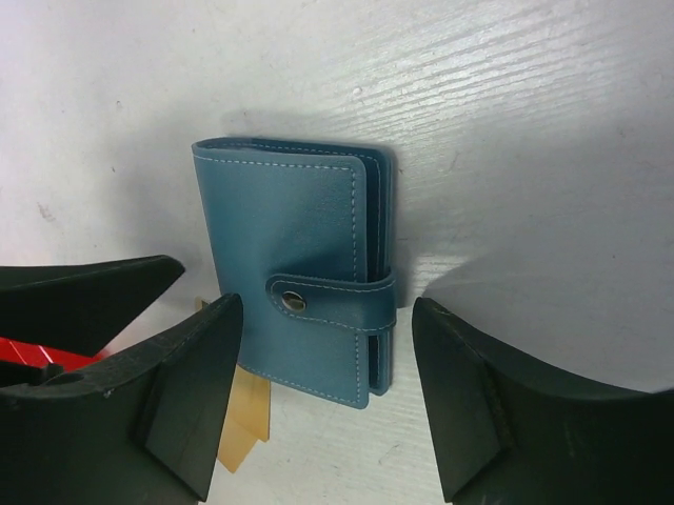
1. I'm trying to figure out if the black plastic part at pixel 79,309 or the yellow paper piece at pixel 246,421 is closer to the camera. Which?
black plastic part
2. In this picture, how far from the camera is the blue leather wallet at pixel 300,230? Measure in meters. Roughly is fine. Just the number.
0.14
